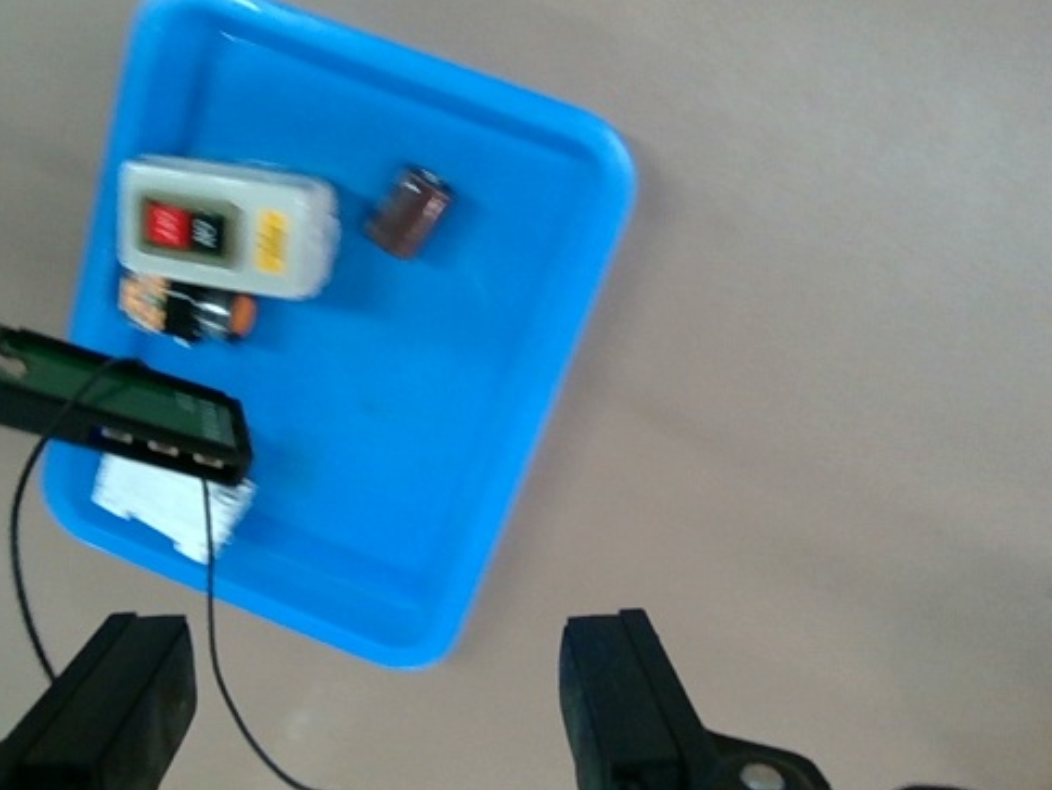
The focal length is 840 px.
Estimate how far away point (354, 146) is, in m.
0.444
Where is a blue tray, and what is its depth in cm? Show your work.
Location: (398, 393)
Edge pixels: (88, 242), (546, 411)
Size in pixels = sqrt((546 - 88)**2 + (411 - 242)**2) = 488 px
Real size ~ 26.2 cm
Depth = focal length * real size / size in pixels = 840 * 26.2 / 488 = 45.1 cm
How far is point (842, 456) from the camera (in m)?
0.441
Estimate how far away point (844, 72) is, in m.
0.392
